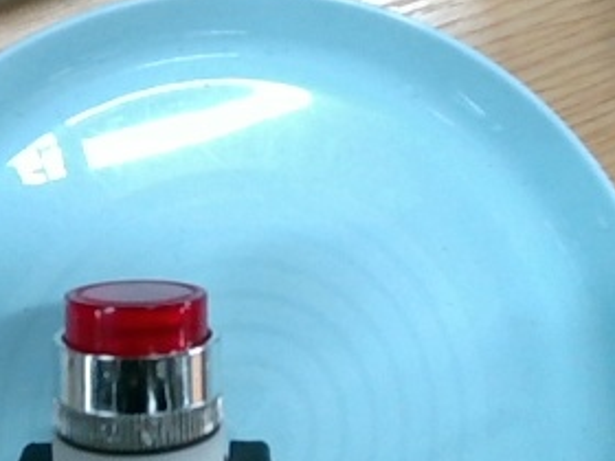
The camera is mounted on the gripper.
(1) Please tell me the depth of the plate at (414, 273) as seen from the camera. Report lengths in m. Answer in a sentence.
Solution: The depth at the plate at (414, 273) is 0.198 metres.
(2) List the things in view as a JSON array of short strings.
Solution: ["light blue plate", "red button with a silver collar", "wooden surface"]
(3) Of point (550, 88) and point (18, 128), is the latter farther from the camera? Reply YES or NO.
Solution: NO
(4) Which sits closer to the camera, point (389, 88) or the red button at (137, 372), in this frame? Answer in a sentence.
Solution: Out of point (389, 88) and the red button at (137, 372), closest to the camera is the red button at (137, 372).
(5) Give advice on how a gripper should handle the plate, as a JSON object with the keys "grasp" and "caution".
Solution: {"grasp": "pinch the raised rim from the side", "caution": "the surface looks smooth and glossy, so grip firmly but gently and keep it level"}
(6) Judge whether point (374, 420) lies more than 0.08 metres away from the camera. Reply YES or NO.
Solution: YES
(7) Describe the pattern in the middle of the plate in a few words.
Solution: Faint concentric rings
